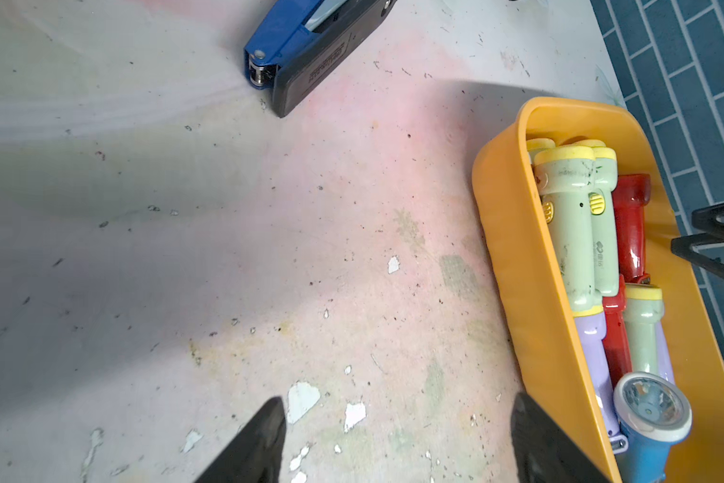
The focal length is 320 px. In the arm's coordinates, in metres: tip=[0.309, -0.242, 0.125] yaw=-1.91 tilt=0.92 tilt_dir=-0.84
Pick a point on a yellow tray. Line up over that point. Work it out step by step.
Yellow tray: pixel (705, 457)
Where the gripper would land: (292, 362)
Offset right in the image: about 0.404 m
Offset up in the image: about -0.099 m
Image right, in the arm's axes = (cos(yaw), sin(yaw)) = (cos(-1.91), sin(-1.91)) = (-0.333, -0.943)
Image up, in the arm's axes = (-sin(yaw), cos(yaw)) = (0.943, -0.333)
Move = offset right * image right + offset up * image up = 0.404 * (-0.333, -0.943) + (-0.099) * (0.943, -0.333) = (-0.228, -0.348) m
Goal = tip + move = (0.309, -0.242) + (-0.228, -0.348) = (0.081, -0.590) m
Distance to move = sqrt((-0.228)^2 + (-0.348)^2) = 0.416 m
Lined up to begin with (within 0.02 m)? 0.416 >= 0.02, so no
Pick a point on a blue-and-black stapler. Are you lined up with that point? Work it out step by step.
Blue-and-black stapler: pixel (330, 9)
Where the gripper would land: (292, 362)
Offset right in the image: about -0.004 m
Offset up in the image: about 0.218 m
Image right, in the arm's axes = (cos(yaw), sin(yaw)) = (cos(-1.91), sin(-1.91)) = (-0.333, -0.943)
Image up, in the arm's axes = (-sin(yaw), cos(yaw)) = (0.943, -0.333)
Move = offset right * image right + offset up * image up = -0.004 * (-0.333, -0.943) + 0.218 * (0.943, -0.333) = (0.207, -0.069) m
Goal = tip + move = (0.309, -0.242) + (0.207, -0.069) = (0.516, -0.311) m
Distance to move = sqrt(0.207^2 + (-0.069)^2) = 0.218 m
Lined up (within 0.02 m)? 0.218 >= 0.02, so no
